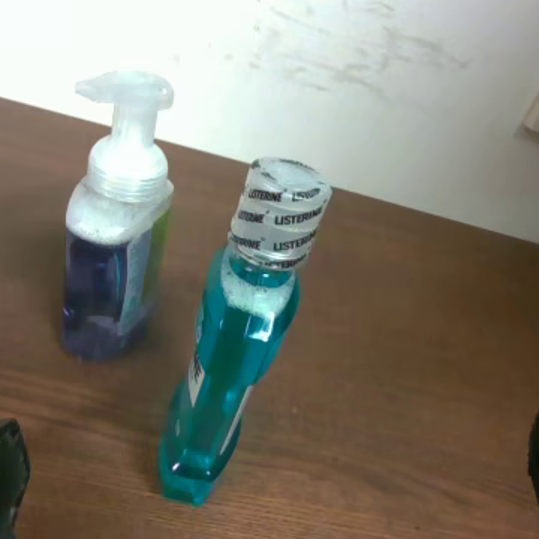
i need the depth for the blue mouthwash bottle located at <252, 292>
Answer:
roughly 7.3 inches
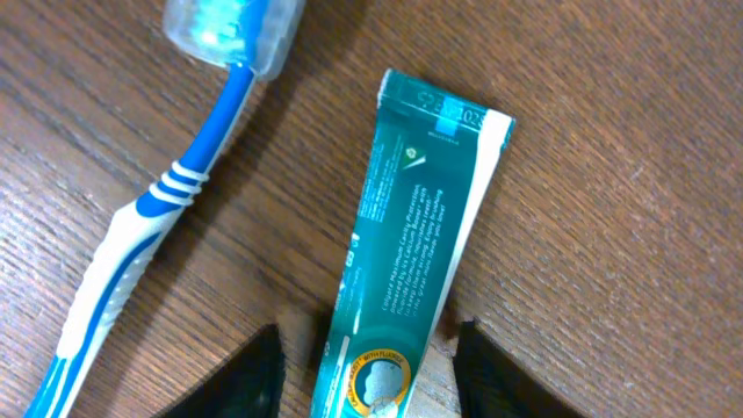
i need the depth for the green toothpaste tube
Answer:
roughly 3.5 inches
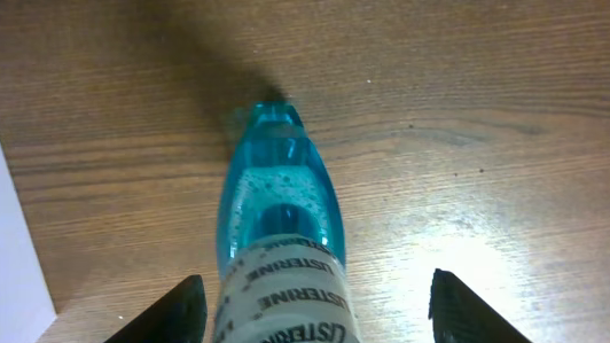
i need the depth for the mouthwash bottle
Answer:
roughly 2.7 inches
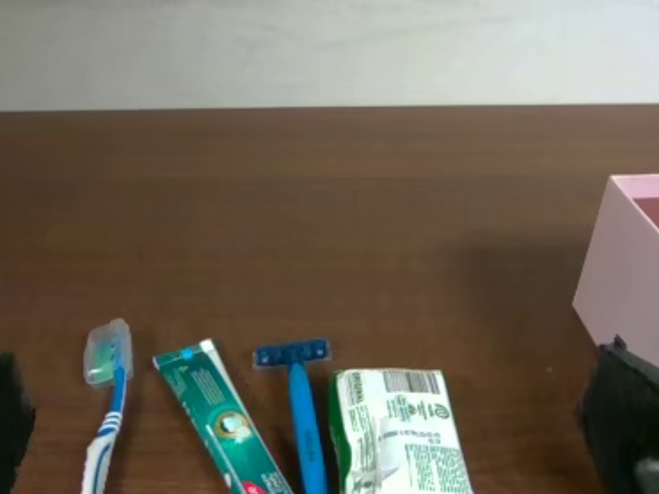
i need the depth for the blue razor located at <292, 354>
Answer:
roughly 12.2 inches
